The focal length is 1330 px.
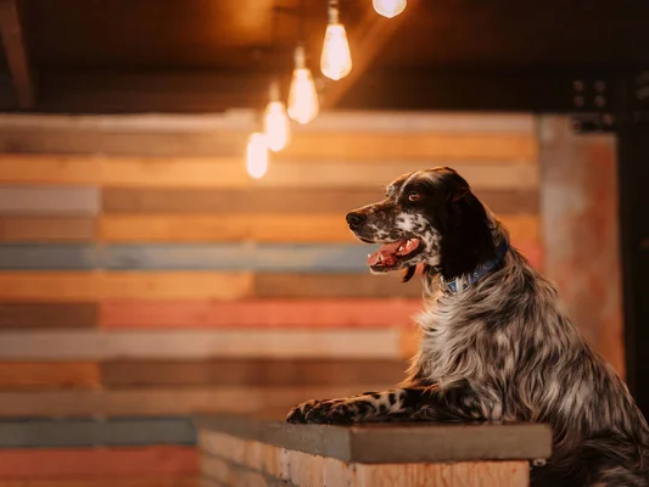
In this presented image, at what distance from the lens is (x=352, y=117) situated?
7.43m

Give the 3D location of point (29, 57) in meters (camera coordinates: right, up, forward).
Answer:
(-1.51, 0.95, 6.81)

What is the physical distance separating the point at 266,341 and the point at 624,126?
232cm

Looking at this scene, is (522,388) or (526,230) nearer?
(522,388)

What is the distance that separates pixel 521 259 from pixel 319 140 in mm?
3948

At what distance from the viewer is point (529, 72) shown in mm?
7300

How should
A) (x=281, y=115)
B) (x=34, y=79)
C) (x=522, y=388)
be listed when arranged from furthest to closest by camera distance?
(x=34, y=79) → (x=281, y=115) → (x=522, y=388)

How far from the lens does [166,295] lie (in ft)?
23.8

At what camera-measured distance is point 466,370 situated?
3.32 m

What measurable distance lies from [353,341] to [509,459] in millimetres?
4528

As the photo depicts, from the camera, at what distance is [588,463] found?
10.8 ft

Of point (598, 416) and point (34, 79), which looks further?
point (34, 79)

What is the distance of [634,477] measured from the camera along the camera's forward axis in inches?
128

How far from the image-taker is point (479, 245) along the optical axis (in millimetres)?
3466

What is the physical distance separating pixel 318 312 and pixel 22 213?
170cm

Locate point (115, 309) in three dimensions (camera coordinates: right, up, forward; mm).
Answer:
(-1141, -361, 7236)

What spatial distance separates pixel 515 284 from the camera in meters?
3.43

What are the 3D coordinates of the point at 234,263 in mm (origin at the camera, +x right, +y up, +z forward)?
(-497, -111, 7317)

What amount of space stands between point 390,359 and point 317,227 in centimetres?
84

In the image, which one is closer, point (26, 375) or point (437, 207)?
point (437, 207)

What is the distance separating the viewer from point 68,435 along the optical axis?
716cm

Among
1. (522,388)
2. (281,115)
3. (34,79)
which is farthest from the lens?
(34,79)

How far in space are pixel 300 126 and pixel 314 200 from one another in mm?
420
